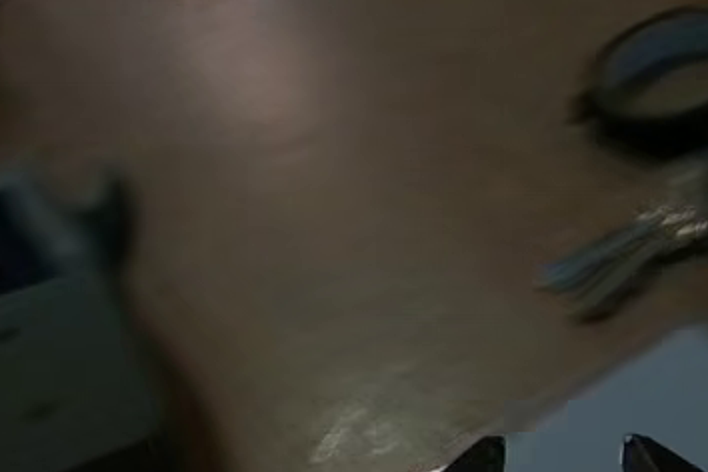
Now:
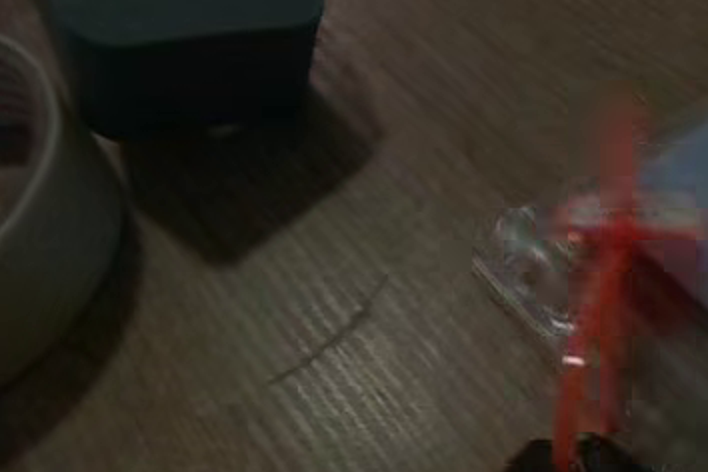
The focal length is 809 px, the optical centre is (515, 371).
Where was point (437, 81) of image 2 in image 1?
[283, 436]
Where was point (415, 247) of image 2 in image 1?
out of view
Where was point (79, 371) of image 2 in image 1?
out of view
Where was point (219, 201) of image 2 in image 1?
out of view
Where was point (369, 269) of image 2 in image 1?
out of view
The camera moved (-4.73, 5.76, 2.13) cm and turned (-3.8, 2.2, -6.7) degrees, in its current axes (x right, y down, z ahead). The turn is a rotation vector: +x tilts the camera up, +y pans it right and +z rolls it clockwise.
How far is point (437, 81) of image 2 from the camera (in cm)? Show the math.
Same point in image 1: (283, 436)
Lens distortion: small
Without the rotation = (283, 436) rotated by (3.8, -2.2, 6.7) degrees = (247, 353)
Shift in y = 353 − 81 = 272 px
Pixels from centre = 353 − 371 = -18 px
Depth = (focal length × move down − pixels from centre × move ahead) ÷ shift = (809 × 5.76 − (-18) × 2.13) ÷ 272 = (4659.84 − (-38.34)) ÷ 272 = 4698.18 ÷ 272 = 17.3 cm
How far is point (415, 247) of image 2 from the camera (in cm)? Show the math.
Same point in image 1: out of view, so can't triangulate
Depth by eye ≈ 14.8 cm
